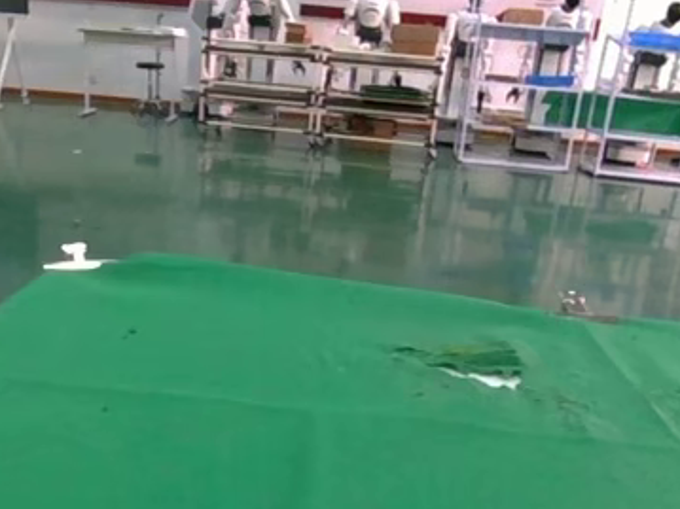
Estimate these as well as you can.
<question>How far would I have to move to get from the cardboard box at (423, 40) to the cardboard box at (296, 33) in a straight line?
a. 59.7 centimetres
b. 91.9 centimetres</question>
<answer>b. 91.9 centimetres</answer>
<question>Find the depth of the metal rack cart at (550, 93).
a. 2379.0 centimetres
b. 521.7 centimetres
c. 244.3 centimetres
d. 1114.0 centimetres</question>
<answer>b. 521.7 centimetres</answer>
